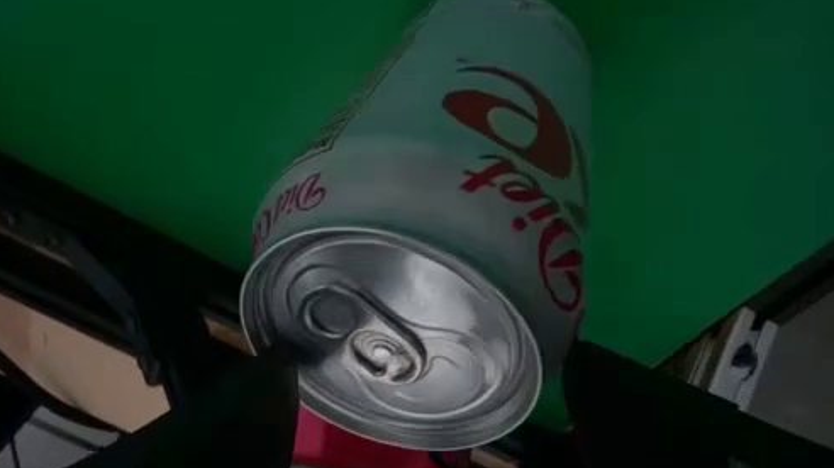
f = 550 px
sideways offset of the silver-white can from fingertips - 0.2 cm left
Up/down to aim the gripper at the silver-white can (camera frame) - Up
